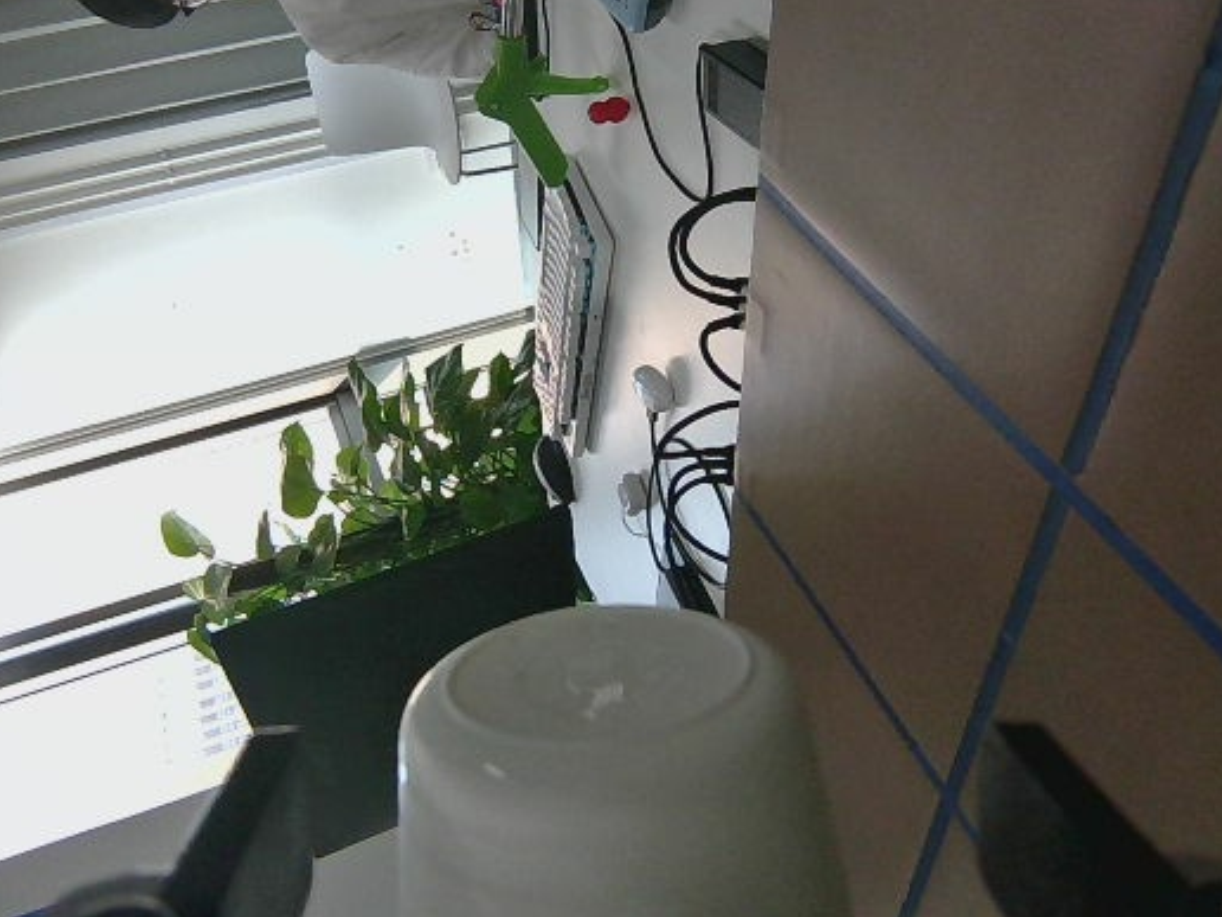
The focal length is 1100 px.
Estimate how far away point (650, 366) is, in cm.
107.5
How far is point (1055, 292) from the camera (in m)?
0.39
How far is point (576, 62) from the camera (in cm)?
104.3
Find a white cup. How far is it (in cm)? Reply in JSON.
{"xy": [607, 761], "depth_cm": 13.6}
